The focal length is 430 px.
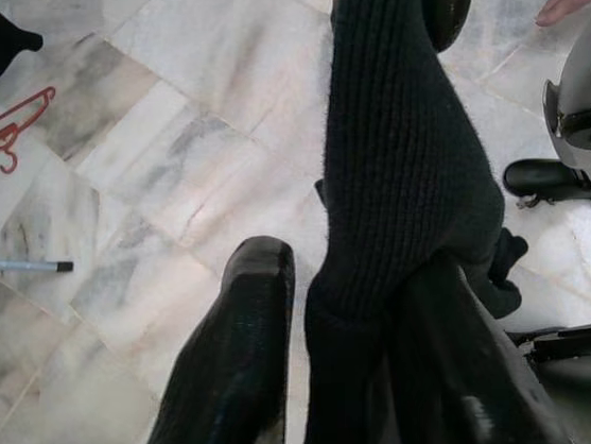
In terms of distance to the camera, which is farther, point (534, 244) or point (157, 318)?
point (157, 318)

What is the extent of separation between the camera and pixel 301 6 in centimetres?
92.2

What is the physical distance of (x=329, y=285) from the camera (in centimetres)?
7.5

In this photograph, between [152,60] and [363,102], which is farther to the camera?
[152,60]

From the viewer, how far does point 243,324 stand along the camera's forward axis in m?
0.062

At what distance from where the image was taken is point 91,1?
1125 mm

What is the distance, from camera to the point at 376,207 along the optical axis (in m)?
0.067

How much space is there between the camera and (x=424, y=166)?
0.066 meters

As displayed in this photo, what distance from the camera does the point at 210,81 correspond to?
94.7cm

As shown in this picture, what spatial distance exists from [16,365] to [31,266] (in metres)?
0.238

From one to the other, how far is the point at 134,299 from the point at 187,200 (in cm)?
23.3

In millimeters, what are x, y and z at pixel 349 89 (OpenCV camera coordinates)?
(8, -19, 63)

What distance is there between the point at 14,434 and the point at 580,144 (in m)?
1.145

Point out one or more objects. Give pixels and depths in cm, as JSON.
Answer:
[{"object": "black knit garment", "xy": [398, 187], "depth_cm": 6.6}]

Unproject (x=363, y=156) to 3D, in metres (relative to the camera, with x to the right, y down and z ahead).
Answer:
(0.010, -0.010, 0.065)

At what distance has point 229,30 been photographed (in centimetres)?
96.4

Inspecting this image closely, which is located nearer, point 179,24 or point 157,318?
point 157,318

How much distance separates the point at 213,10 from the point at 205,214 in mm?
487
